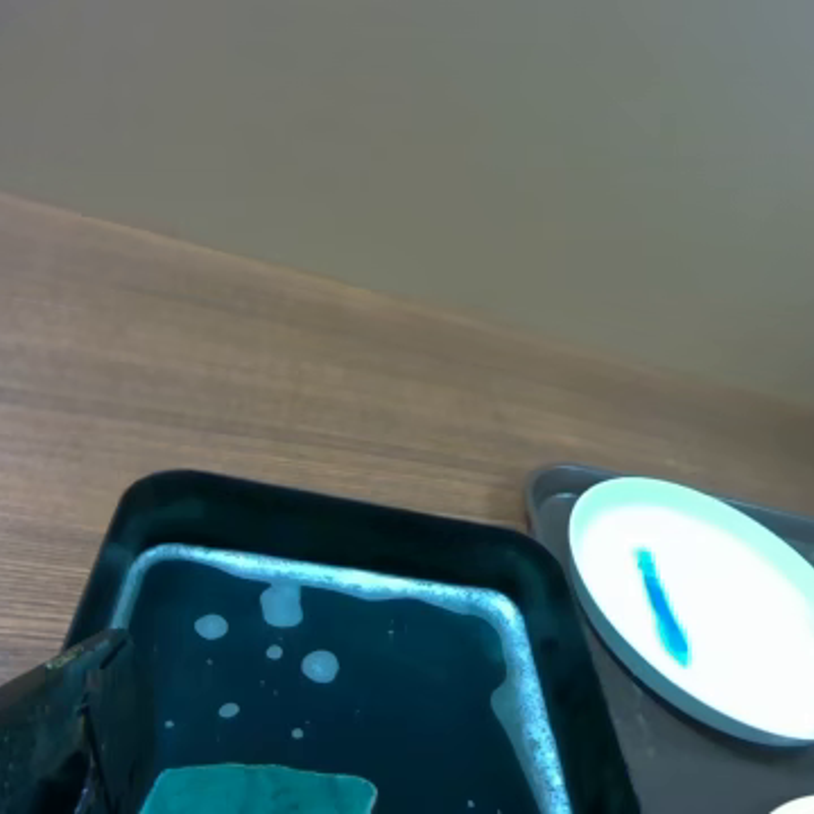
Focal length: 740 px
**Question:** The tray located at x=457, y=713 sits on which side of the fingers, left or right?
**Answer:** The answer is left.

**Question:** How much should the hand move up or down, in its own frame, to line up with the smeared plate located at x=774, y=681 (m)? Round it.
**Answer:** Move 0.23 m down.

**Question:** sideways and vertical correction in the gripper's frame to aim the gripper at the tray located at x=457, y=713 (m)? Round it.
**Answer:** You'd move 0.02 m left and 0.17 m down.

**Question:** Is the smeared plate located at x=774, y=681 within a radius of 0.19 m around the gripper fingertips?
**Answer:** no

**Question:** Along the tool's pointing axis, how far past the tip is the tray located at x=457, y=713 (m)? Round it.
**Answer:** 0.14 m from the fingertips.

